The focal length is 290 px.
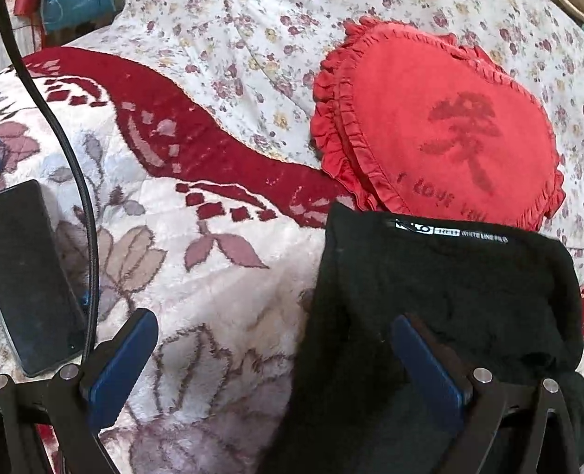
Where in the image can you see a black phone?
(23, 277)

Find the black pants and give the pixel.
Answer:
[441, 305]

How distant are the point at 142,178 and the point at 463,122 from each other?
394mm

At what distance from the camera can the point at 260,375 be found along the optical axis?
17.7cm

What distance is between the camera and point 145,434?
0.461ft

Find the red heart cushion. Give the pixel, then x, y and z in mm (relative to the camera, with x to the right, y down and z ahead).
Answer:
(441, 134), at (181, -123, 295)

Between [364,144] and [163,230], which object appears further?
[364,144]

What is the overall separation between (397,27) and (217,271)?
0.410 m

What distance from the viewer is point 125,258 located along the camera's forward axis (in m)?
0.232

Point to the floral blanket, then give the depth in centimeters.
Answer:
(195, 287), 22.5 centimeters

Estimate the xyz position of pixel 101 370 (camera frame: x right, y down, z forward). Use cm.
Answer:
(-5.6, 4.0, 6.4)

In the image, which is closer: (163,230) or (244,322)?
(244,322)

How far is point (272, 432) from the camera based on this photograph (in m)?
0.152

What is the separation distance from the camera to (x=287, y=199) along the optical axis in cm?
33.1

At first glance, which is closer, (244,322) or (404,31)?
(244,322)

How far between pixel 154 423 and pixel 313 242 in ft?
0.683

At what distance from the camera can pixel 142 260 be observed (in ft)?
0.766

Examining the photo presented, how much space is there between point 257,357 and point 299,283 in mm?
72

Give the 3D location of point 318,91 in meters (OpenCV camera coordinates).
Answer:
(0.042, -0.216, 0.388)

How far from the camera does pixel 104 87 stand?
268 mm

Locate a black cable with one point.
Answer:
(70, 157)

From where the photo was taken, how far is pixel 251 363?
0.603 ft
